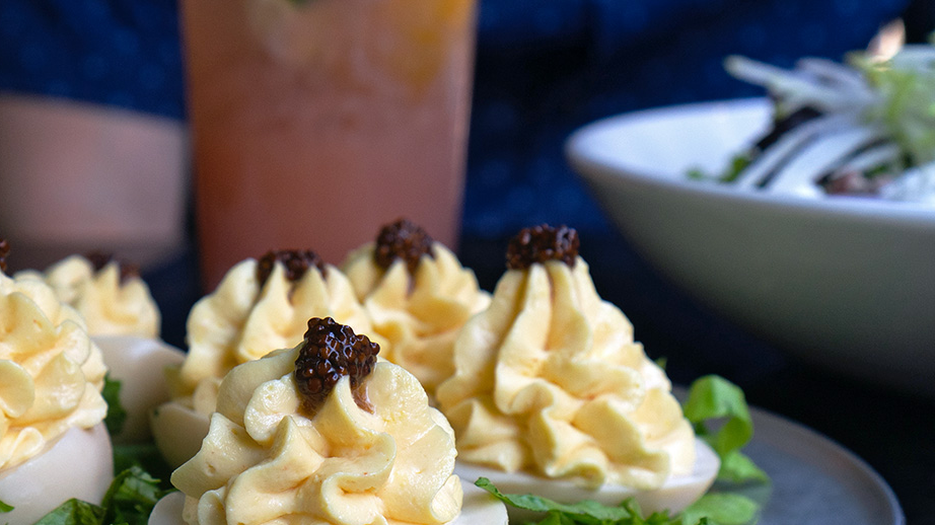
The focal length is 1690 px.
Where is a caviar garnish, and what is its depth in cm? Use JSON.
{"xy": [333, 363], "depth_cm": 26.4}
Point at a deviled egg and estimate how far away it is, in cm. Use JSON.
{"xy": [329, 506], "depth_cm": 25.8}
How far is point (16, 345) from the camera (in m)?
0.302
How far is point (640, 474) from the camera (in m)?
0.305
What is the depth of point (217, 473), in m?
0.268
